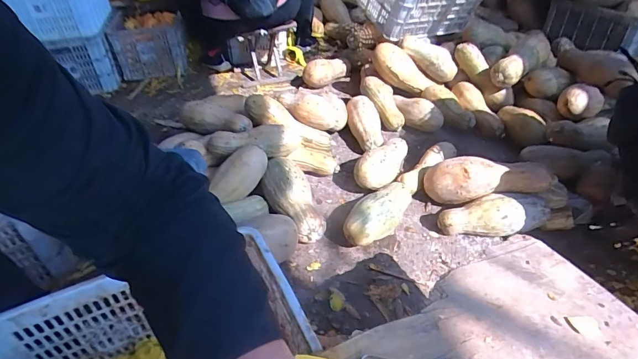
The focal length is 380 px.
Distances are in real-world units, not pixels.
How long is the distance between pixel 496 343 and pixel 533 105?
135.2 centimetres

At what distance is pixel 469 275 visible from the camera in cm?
68.7

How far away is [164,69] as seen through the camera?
1.902 meters

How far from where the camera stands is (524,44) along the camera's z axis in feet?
5.686

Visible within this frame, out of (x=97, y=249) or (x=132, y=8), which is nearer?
(x=97, y=249)

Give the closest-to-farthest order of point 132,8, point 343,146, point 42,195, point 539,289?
point 42,195
point 539,289
point 343,146
point 132,8

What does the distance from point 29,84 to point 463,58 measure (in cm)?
173.3

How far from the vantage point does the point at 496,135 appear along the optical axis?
154.8cm

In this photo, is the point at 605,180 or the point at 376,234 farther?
the point at 605,180

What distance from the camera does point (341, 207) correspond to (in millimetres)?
1223

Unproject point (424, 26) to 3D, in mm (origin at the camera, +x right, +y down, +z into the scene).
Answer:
(478, -693, 1741)

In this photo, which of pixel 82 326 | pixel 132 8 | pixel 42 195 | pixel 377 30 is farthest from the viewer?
pixel 132 8

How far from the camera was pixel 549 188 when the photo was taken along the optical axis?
110.7cm

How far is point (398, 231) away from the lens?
3.797ft

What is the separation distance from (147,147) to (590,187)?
1.412 meters

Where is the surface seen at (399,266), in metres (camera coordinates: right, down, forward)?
(0.223, 0.240, 1.058)

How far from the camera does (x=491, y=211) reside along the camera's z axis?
3.564 feet

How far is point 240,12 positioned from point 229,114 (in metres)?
0.499

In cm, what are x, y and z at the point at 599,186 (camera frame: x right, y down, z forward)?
(91.4, 2.3, 125.1)

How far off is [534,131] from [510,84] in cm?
24.8

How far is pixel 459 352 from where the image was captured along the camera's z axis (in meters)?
0.581

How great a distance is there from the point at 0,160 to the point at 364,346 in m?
0.513

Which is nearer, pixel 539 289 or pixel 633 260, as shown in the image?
pixel 539 289
